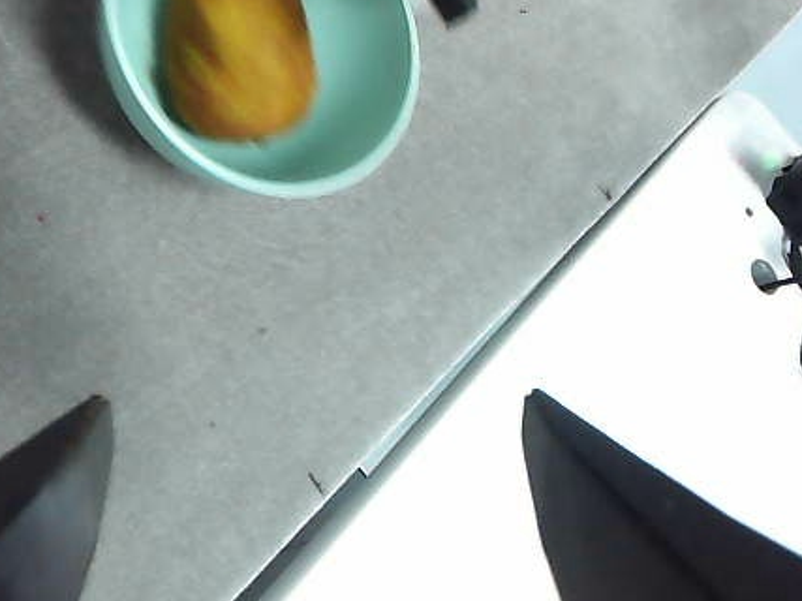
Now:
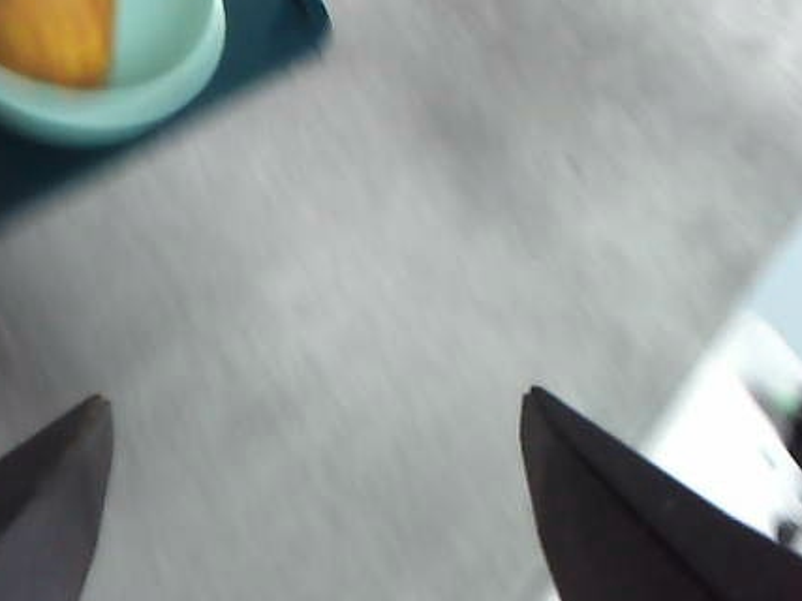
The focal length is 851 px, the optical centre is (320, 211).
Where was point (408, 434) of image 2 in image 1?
[399, 163]
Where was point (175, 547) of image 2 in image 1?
[179, 238]
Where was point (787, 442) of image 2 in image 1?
[769, 198]
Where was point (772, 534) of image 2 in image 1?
[749, 277]
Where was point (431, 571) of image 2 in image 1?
[420, 280]
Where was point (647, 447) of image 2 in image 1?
[630, 194]
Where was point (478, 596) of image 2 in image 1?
[465, 304]
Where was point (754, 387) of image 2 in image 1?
[740, 155]
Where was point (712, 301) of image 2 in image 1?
[700, 71]
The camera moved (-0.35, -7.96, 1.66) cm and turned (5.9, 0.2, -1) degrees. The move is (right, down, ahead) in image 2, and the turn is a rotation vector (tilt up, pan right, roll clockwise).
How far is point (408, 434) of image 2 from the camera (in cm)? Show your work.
In image 1: (399, 163)
Lens distortion: small
With the camera's turn undone = (399, 163) rotated by (-5.9, -0.2, 1) degrees = (396, 252)
Shift in y = 252 - 434 = -182 px
Pixels from centre = 252 - 211 = 41 px
Depth = (focal length * move down - pixels from centre * move ahead) / shift = (851 * (-7.96) - 41 * 1.66) / (-182) = (-6773.96 - 68.06) / (-182) = -6842.02 / (-182) = 37.6 cm
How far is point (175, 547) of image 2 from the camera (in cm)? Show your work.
In image 1: (179, 238)
Lens distortion: small
With the camera's turn undone = (179, 238) rotated by (-5.9, -0.2, 1) degrees = (174, 324)
Shift in y = 324 - 547 = -223 px
Pixels from centre = 324 - 211 = 113 px
Depth = (focal length * move down - pixels from centre * move ahead) / shift = (851 * (-7.96) - 113 * 1.66) / (-223) = (-6773.96 - 187.58) / (-223) = -6961.54 / (-223) = 31.2 cm
